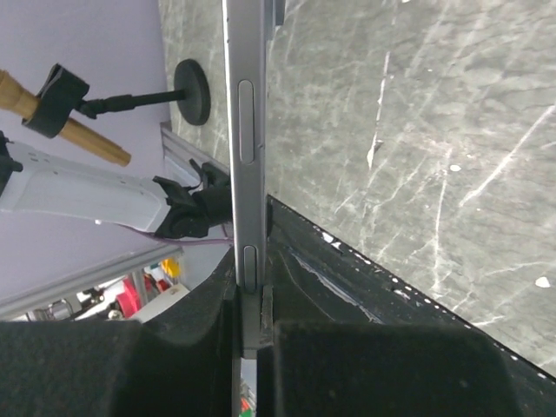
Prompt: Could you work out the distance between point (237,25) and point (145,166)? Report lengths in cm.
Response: 79.9

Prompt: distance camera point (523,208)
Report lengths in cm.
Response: 27.9

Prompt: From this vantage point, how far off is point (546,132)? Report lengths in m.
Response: 0.254

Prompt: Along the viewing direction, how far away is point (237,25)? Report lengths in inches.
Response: 3.1

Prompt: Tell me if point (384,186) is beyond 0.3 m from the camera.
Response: Yes

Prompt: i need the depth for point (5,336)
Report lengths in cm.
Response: 3.3

